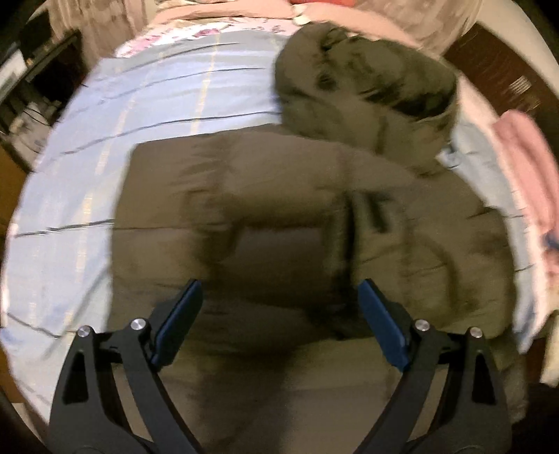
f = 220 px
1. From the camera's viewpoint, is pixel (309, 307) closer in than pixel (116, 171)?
Yes.
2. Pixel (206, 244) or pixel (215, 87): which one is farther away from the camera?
Comparing how far pixel (206, 244) and pixel (215, 87) are from the camera, the farther is pixel (215, 87).
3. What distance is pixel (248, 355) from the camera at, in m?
The distance from the camera to pixel (248, 355) is 0.155 m.
